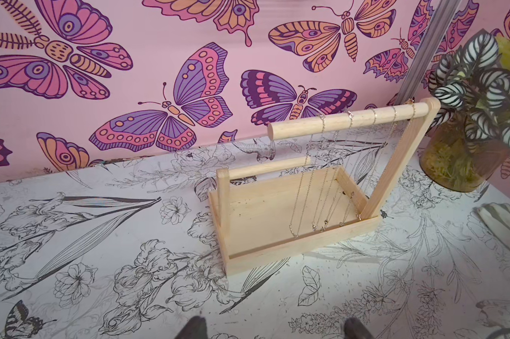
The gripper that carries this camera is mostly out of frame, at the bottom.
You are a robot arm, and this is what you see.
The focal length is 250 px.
Tell the distance of the fingers tips to the jewelry display stand at column 266, row 223. A rough figure will do.
15 inches
